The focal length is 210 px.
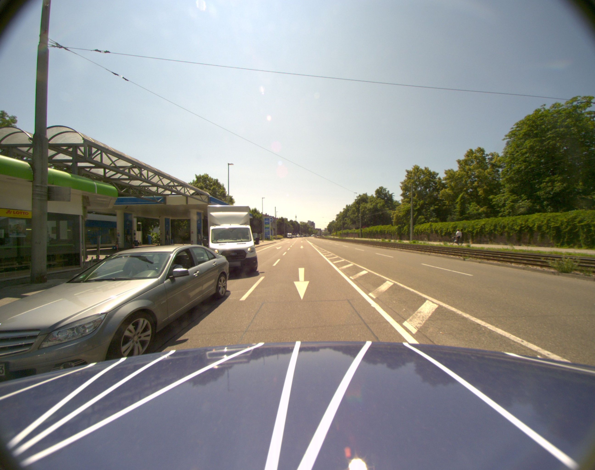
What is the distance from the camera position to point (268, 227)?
65.2 m

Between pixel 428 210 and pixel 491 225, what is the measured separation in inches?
647

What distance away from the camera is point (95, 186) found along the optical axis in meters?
8.85

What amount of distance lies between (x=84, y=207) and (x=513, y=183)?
1406 inches

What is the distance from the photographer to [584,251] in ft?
48.7

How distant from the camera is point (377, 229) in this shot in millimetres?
55175

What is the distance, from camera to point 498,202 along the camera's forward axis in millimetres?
23713

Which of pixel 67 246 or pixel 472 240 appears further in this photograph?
pixel 472 240

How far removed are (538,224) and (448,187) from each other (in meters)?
22.9

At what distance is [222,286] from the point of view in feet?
17.9

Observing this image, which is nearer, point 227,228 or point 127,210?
point 227,228

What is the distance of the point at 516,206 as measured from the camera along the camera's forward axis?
21.5 meters

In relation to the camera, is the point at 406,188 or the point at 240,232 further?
the point at 406,188

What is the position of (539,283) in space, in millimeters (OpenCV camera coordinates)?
(7966, 1511, 6902)

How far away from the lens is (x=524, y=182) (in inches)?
860

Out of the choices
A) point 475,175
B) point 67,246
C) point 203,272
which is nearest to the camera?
point 203,272

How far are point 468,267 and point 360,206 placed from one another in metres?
71.4

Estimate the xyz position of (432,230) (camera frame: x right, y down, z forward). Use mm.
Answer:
(21235, -1130, 33075)

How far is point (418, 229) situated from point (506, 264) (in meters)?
28.0

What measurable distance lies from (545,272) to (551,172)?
73.5 ft

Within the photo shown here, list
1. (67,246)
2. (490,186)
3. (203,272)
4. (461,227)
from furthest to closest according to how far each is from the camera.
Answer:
1. (490,186)
2. (461,227)
3. (67,246)
4. (203,272)

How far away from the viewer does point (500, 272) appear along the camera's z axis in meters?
8.81

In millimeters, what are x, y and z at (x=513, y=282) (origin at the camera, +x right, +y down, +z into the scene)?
(7087, 1493, 6890)
